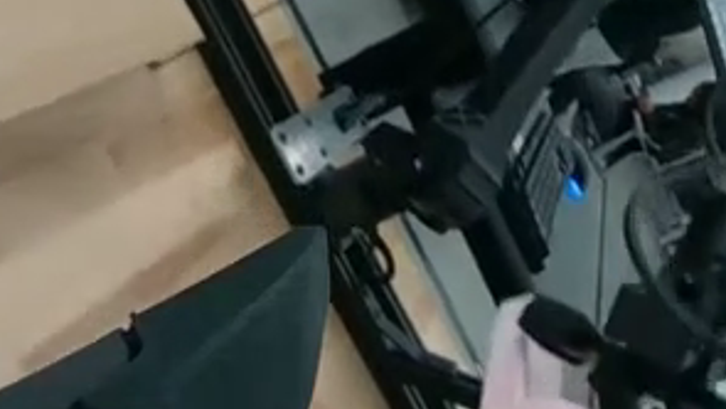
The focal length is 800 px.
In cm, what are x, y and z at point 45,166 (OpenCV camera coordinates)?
(-17.4, -2.3, 47.2)

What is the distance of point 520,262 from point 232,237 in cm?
45.7

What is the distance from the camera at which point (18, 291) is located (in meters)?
0.429

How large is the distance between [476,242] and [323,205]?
1.178ft

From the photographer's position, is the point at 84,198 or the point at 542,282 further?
the point at 542,282

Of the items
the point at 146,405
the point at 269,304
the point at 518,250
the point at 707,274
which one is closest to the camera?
the point at 146,405

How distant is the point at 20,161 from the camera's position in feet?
1.502

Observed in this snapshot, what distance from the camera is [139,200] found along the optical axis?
20.74 inches

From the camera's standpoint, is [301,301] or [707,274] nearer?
[301,301]

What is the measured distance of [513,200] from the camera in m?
0.949

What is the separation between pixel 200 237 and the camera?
56.7 centimetres

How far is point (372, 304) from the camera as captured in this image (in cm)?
68.4

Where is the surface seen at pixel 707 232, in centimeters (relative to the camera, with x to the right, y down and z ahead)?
(21.4, 1.9, 47.6)

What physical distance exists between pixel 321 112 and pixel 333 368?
0.231 meters

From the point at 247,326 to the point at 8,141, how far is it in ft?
1.369

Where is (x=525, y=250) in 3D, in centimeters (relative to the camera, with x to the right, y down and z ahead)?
(19.7, 5.5, 95.5)

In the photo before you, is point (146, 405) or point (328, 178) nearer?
point (146, 405)

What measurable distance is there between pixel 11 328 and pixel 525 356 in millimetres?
282

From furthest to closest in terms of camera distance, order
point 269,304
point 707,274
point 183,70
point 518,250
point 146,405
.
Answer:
point 518,250
point 183,70
point 707,274
point 269,304
point 146,405

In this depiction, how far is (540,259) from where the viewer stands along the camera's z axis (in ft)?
3.133

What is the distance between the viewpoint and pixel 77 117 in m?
0.506

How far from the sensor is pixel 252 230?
0.622m

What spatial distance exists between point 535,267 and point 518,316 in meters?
0.459
